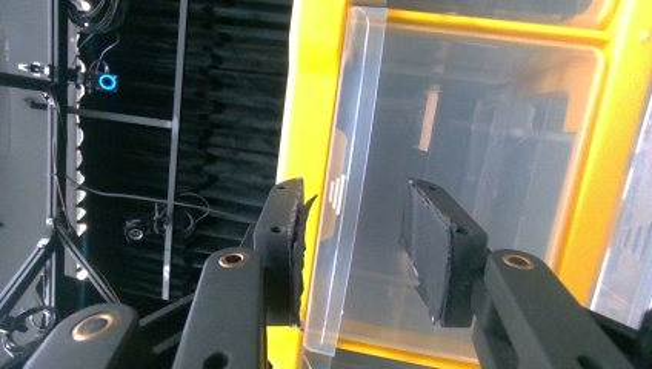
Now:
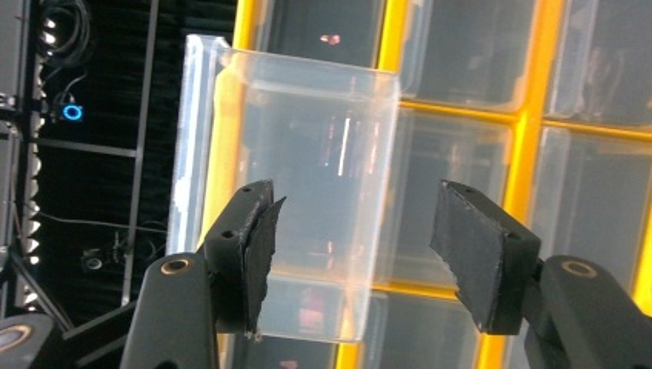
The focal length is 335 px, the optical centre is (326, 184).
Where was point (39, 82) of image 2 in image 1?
[76, 50]
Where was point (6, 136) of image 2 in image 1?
[45, 106]
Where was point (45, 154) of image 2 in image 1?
[86, 125]
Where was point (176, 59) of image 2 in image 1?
[210, 23]
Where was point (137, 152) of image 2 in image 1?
[173, 123]
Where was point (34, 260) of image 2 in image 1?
[82, 228]
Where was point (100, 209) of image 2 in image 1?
[139, 180]
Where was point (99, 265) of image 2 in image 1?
[140, 235]
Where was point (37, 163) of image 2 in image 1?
[80, 134]
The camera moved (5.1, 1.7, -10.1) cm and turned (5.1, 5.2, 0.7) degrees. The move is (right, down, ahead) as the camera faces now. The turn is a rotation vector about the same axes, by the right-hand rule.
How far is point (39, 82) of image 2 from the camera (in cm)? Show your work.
Match in image 1: (76, 50)
Lens distortion: small
Without the rotation = (76, 50) rotated by (-5.1, -5.2, -0.7) degrees = (33, 78)
Shift in x = 33 − 39 = -6 px, too small to triangulate
Depth ≈ 127.8 cm
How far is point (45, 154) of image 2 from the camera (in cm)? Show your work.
Match in image 1: (86, 125)
Lens distortion: small
Without the rotation = (86, 125) rotated by (-5.1, -5.2, -0.7) degrees = (39, 155)
Shift in x = 39 − 45 = -6 px, too small to triangulate
Depth ≈ 207.9 cm
